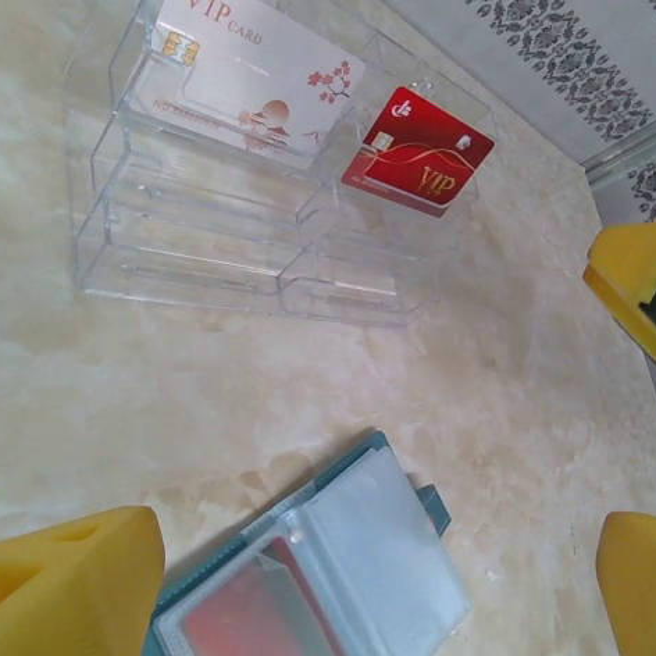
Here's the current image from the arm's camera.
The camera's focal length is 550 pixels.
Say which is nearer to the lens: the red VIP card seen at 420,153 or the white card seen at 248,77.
Closer: the white card
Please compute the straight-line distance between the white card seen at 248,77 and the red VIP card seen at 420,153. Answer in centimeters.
It's about 10.6 centimeters.
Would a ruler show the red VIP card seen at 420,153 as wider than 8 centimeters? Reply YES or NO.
NO
